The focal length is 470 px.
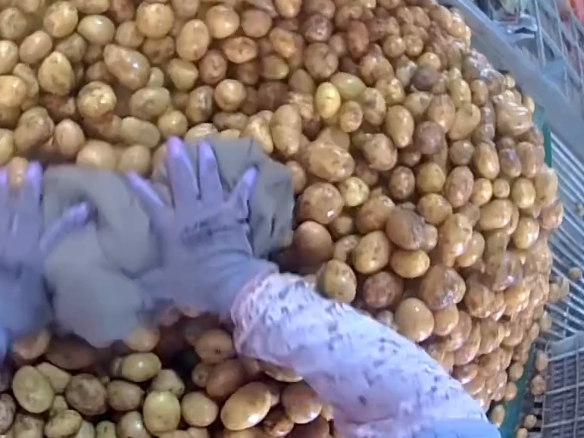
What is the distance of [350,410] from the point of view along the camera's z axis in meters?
0.355

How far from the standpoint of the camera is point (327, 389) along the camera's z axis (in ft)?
1.209

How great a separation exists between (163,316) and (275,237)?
0.450 feet

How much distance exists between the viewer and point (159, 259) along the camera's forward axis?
42.3 centimetres

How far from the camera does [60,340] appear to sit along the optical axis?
0.443 meters

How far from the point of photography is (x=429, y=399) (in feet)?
1.052

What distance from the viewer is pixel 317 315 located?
384mm

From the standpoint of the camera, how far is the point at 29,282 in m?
0.358

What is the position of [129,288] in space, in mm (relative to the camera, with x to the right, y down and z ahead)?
(-145, 67, 406)

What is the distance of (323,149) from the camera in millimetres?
495

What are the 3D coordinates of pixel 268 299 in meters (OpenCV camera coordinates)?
(-0.018, 0.068, 0.391)

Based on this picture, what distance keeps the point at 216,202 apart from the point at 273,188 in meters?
0.061

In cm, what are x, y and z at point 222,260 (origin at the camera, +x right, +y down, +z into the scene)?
(-6.5, 4.0, 43.6)

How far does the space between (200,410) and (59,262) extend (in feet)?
0.699

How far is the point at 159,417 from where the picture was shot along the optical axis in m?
0.430
